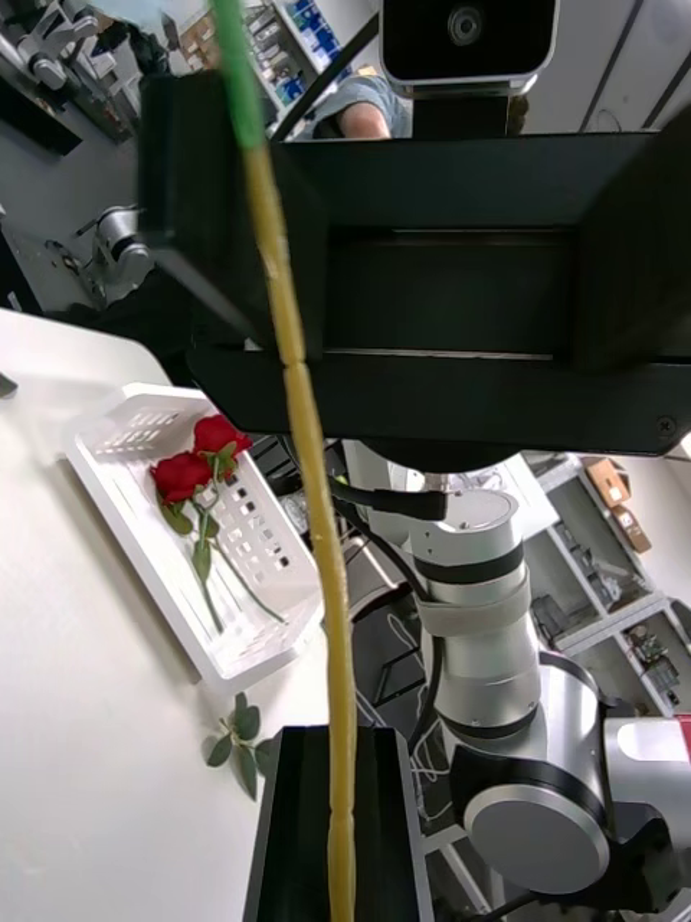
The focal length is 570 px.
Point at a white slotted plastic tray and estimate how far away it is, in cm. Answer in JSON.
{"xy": [114, 453], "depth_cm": 73.9}
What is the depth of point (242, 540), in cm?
87.0
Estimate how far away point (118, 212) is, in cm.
196.4
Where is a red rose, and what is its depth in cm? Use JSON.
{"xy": [179, 479], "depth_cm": 76.4}
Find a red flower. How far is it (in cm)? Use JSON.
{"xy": [212, 434], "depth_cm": 80.2}
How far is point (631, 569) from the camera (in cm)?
482.1
